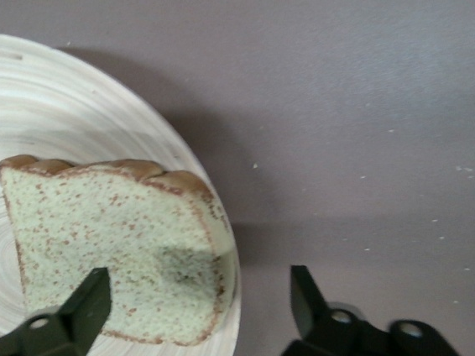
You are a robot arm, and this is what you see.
(1) For the gripper to line up with the bread seen at <137, 219>, what vertical move in the gripper frame is needed?
Solution: Go 24 millimeters up.
(2) For the gripper to line up with the plate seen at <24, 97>, what vertical move in the gripper frame is needed?
Solution: Go 91 millimeters up.
(3) how far left or right do the fingers have to go to be in line with the bread seen at <137, 219>
Solution: Best guess: 35 millimeters to the left.
